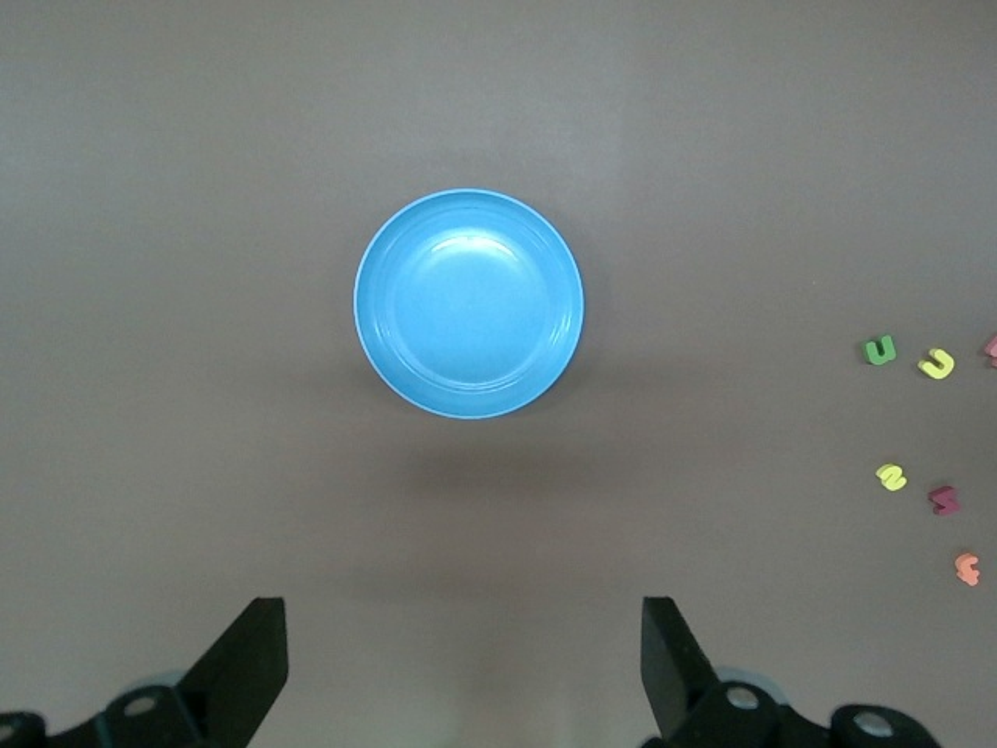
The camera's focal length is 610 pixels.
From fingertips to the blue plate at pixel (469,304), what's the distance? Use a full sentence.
The gap from the gripper tips to the blue plate at pixel (469,304) is around 39.7 cm.
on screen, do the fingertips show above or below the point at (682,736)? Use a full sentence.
The fingertips appear above the point at (682,736) in the frame.
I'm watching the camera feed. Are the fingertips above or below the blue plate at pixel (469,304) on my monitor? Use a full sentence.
The fingertips appear below the blue plate at pixel (469,304) in the image.
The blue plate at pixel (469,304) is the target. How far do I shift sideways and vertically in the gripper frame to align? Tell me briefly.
Move 2.0 cm to the left and 9.7 cm up.
